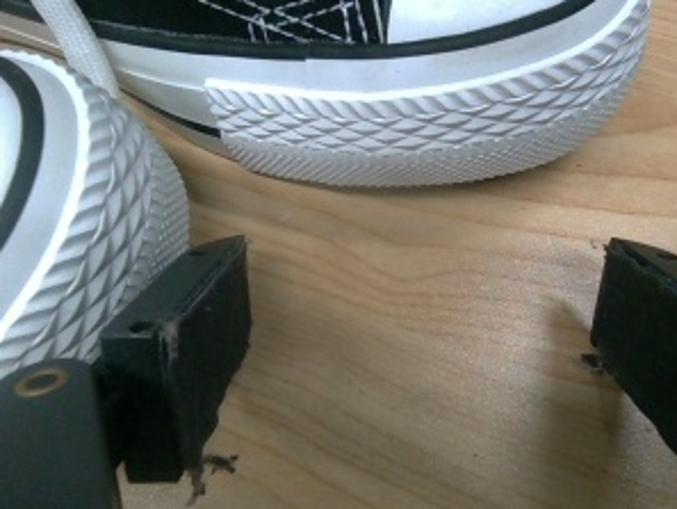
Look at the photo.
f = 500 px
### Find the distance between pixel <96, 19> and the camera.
about 0.105 meters

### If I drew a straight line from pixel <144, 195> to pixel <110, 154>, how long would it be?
about 0.009 meters

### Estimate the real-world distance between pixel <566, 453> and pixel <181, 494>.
about 0.074 meters

